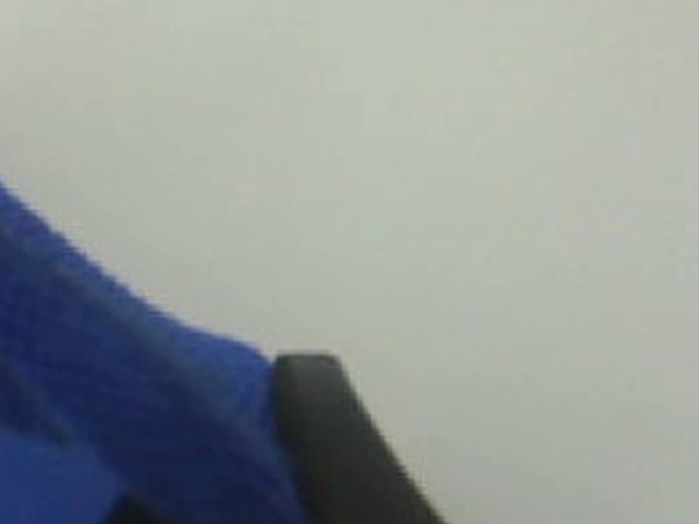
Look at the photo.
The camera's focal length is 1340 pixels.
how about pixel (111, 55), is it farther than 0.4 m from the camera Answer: Yes.
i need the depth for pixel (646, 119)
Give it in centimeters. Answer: Maybe 60.7 cm.
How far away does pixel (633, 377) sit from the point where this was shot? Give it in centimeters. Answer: That's 52.4 cm.
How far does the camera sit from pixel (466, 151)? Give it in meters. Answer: 0.576 m from the camera.
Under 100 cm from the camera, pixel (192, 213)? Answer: Yes.
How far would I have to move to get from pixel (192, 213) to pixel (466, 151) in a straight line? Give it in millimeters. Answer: The distance is about 125 mm.
